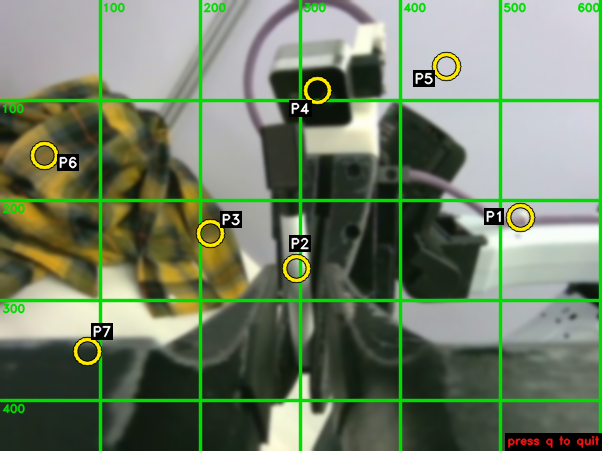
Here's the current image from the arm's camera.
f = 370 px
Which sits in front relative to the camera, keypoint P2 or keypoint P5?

Keypoint P2

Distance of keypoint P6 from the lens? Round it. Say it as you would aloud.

Forty centimetres

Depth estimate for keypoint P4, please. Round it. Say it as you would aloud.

Nineteen centimetres

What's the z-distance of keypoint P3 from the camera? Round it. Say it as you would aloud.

Sixty-two centimetres

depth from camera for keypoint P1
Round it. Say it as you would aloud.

Thirty-four centimetres

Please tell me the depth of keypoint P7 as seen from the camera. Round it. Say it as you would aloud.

Three centimetres

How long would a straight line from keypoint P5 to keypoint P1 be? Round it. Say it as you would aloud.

Forty-five centimetres

